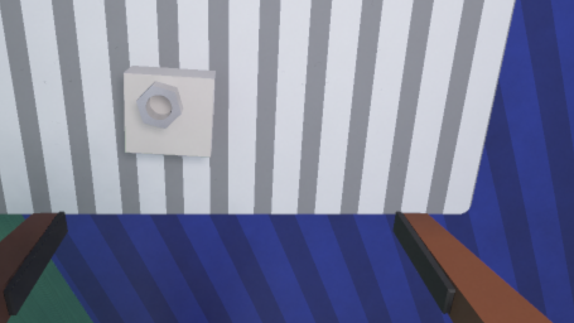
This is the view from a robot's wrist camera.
**Along the approach vector, what's the offset from the TCP to the box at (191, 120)? [cm] A rough figure will do.**
25 cm.

**For this image, determine the depth of the nut. [cm] A rough figure will do.**
36 cm.

**Measured only along the gripper's pointing direction, how far away from the fingertips is the point at (283, 138)? [cm] A rough figure will do.**
29 cm.

**how much to nudge the hand left or right for the nut
[cm] A rough figure will do.**
7 cm left.

